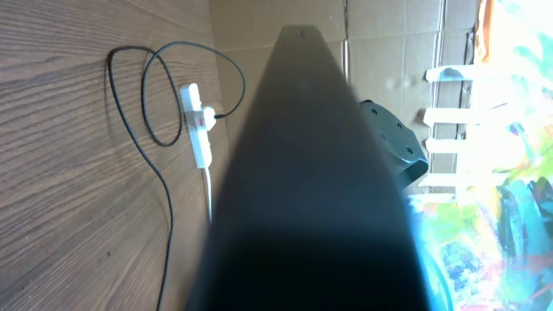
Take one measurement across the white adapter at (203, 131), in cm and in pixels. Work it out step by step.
True size ≈ 20.7 cm
Edge pixels: (193, 83), (210, 163)
Apparent size = √((210 - 193)² + (163 - 83)²) = 82 px
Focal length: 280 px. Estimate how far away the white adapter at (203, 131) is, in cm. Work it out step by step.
Distance = focal length × true size / apparent size = 280 × 20.7 / 82 = 70.7 cm
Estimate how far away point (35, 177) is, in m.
0.269
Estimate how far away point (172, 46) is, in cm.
60.4
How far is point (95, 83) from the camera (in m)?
0.362
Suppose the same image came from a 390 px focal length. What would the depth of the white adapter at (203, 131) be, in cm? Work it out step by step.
Distance = focal length × true size / apparent size = 390 × 20.7 / 82 = 98.5 cm
